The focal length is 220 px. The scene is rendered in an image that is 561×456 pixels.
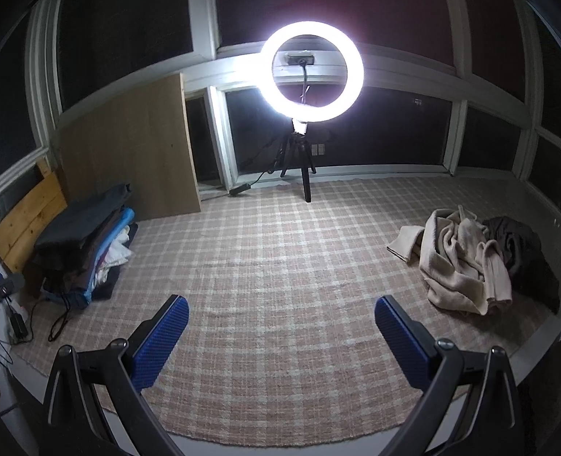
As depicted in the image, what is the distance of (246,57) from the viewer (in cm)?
44.9

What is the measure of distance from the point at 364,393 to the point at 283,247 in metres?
0.317

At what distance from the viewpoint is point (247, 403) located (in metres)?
0.223

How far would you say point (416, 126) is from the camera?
2.097 feet

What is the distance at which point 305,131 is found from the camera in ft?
1.724

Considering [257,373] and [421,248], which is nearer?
[257,373]

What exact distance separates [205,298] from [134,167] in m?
0.437

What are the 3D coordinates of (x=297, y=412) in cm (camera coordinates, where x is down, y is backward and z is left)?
(22.8, -20.9, -2.1)

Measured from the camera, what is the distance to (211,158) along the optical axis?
665mm

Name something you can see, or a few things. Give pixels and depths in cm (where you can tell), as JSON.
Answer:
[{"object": "tripod", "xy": [305, 161], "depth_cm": 57.7}, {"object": "dark garment", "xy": [516, 244]}, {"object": "beige garment", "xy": [461, 258], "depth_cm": 32.2}]

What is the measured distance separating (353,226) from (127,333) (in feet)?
1.720

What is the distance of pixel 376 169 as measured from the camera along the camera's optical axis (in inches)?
27.79

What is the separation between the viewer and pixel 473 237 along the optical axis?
1.124 ft

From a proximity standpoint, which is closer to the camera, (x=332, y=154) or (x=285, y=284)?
(x=285, y=284)

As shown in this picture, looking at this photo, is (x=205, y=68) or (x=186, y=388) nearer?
(x=186, y=388)

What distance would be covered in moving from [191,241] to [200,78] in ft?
1.409

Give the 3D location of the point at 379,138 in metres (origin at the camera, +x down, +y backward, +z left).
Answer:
(-0.306, -0.671, -0.338)

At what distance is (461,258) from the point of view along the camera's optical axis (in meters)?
0.322
